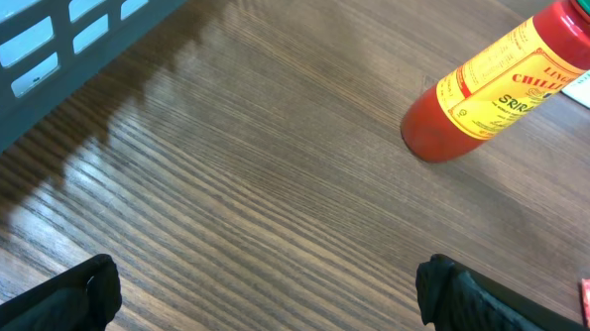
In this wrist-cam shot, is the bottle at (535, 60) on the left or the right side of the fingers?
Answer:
Right
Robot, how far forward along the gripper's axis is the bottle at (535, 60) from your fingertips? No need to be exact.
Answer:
About 13 centimeters
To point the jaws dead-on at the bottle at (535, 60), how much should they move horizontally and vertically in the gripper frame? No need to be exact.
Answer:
16 centimeters right, 4 centimeters up
